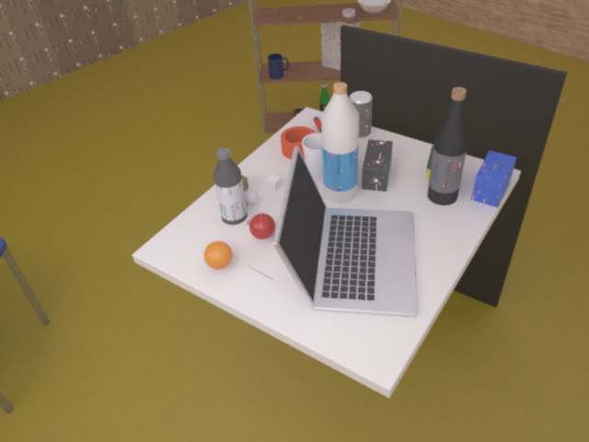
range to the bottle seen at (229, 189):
4.3 feet.
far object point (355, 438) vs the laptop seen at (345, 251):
Point (355, 438).
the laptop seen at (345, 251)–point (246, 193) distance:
1.0 feet.
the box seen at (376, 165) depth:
4.6 feet.
